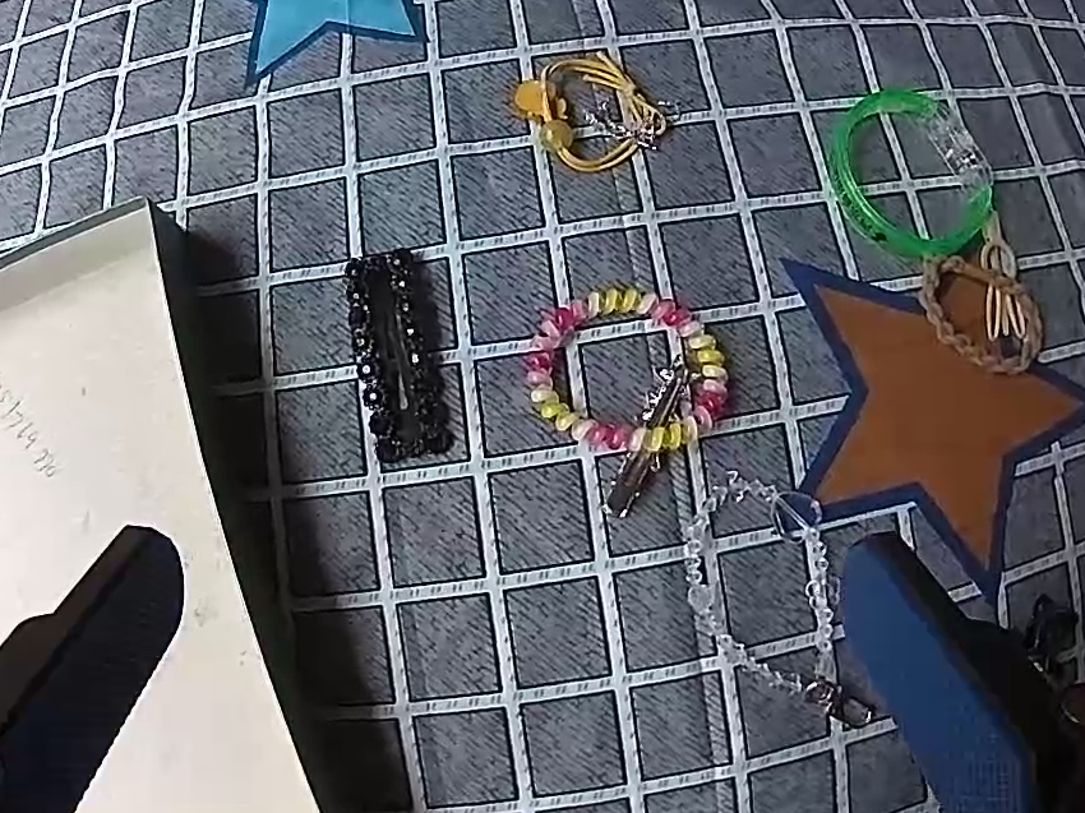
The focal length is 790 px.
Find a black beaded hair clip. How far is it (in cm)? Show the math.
Position in the image: (387, 296)
Edges: (376, 254), (413, 455)
Span in the image = √((413 - 376)² + (455 - 254)²) = 204 px
Real span ≈ 8.0 cm
Distance = focal length · real span / span in the image = 790 · 8.0 / 204 = 31.0 cm
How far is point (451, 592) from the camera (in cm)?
27.6
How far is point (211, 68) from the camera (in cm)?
35.1
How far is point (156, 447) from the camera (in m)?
0.29
